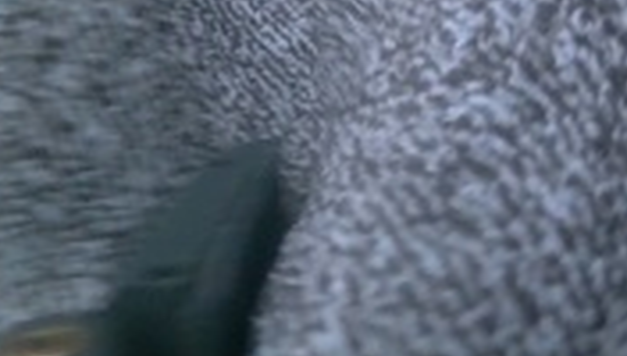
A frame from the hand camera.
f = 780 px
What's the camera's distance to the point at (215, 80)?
About 10.4 cm.

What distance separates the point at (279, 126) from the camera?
About 10.2 cm.

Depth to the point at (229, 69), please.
About 10.4 cm.

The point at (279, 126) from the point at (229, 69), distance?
About 1.0 cm.

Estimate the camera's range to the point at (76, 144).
About 10.0 cm.

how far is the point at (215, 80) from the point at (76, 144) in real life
About 1.9 cm.

